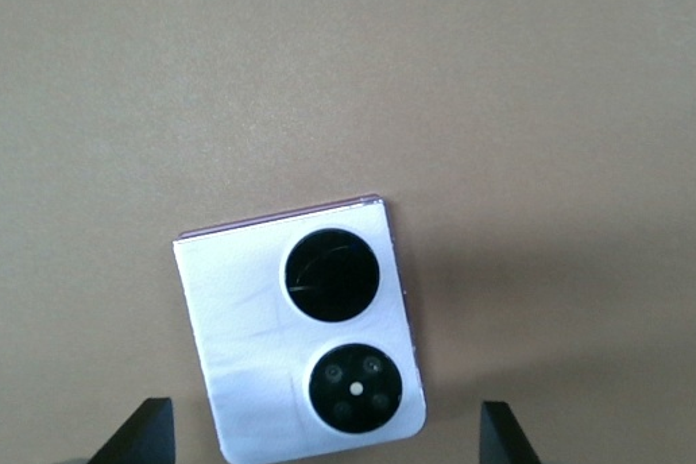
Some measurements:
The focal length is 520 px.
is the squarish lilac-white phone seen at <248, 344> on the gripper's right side nope
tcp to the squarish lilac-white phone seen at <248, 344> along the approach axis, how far 1.8 centimeters
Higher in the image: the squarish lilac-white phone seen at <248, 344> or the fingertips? the squarish lilac-white phone seen at <248, 344>
